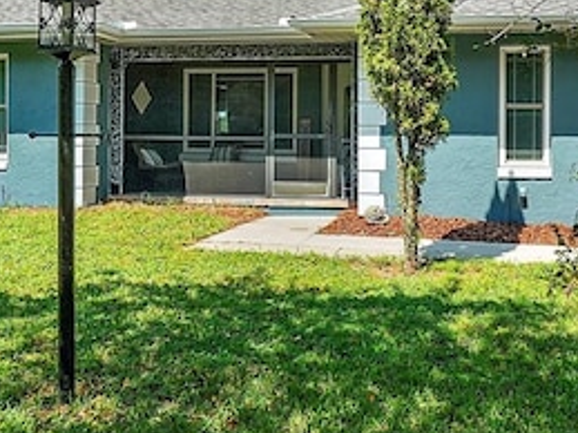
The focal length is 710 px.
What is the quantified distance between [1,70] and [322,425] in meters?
10.5

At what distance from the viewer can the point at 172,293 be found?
667 centimetres

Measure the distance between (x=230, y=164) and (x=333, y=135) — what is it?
1846 millimetres

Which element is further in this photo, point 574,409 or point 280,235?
point 280,235

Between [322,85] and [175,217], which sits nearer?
[175,217]

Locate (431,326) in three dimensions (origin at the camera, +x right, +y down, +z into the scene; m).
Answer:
(1.10, 0.83, 5.39)

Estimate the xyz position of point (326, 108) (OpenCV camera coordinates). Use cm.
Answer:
(73, -197, 1284)

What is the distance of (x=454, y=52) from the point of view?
960 centimetres

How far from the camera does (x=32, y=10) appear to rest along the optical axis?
489 inches

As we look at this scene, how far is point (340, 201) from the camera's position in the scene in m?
11.8

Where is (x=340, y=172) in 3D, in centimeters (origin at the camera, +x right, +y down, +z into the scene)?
(94, -77, 1242)

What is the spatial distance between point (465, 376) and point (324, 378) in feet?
2.83

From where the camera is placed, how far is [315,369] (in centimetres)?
462

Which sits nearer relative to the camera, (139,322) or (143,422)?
(143,422)

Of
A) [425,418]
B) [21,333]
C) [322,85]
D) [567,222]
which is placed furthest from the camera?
[322,85]

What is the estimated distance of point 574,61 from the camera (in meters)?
8.98

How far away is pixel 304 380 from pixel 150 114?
34.1 feet

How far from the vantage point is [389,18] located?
7.21 metres

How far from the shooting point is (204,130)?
13691 millimetres

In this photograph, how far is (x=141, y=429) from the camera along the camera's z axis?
393cm

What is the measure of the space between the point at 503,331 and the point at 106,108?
30.7ft

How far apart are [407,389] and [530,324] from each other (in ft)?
5.25

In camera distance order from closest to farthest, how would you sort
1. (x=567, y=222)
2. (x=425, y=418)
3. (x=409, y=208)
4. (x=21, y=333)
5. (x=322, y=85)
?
(x=425, y=418) < (x=21, y=333) < (x=409, y=208) < (x=567, y=222) < (x=322, y=85)
